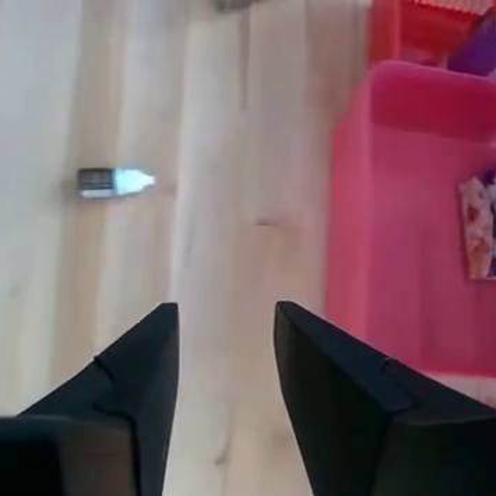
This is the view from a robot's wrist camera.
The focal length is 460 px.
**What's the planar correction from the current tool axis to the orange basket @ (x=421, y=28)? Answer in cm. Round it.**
right 17, up 9

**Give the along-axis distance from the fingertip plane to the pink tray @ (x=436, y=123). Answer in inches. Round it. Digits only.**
10

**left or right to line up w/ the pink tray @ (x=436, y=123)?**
right

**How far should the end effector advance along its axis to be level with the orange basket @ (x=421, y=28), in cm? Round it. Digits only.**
31

